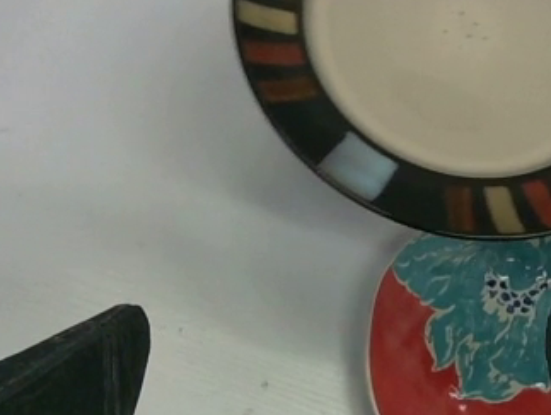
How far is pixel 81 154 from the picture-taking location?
1.468 feet

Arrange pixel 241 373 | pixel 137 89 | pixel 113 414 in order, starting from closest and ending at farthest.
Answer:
pixel 113 414 < pixel 241 373 < pixel 137 89

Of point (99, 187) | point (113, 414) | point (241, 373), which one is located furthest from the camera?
point (99, 187)

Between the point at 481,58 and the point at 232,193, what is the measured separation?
201mm

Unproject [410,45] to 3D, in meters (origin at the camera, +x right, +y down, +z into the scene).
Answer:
(0.061, -0.073, 0.301)

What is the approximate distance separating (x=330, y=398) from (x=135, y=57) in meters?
0.265

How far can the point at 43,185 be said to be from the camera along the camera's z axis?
1.432ft

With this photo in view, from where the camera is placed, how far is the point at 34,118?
1.488 feet

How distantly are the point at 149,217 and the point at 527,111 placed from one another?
24.6cm

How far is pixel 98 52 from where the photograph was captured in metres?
0.479

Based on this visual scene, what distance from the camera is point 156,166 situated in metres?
0.450

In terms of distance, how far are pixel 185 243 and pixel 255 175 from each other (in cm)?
6.7

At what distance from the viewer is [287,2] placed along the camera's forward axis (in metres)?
0.300

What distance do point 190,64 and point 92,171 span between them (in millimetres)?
104

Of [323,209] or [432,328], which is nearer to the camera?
[432,328]

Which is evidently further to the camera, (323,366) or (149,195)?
(149,195)

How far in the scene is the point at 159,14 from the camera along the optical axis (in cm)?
49.7

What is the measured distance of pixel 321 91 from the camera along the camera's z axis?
0.286 m

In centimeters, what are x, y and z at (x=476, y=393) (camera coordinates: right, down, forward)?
(12.7, 11.8, 40.4)

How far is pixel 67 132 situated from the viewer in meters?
0.453

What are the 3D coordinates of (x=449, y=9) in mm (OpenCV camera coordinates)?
(81, -92, 308)

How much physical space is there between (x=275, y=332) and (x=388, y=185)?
17.8cm

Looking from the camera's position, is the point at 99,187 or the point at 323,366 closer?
the point at 323,366
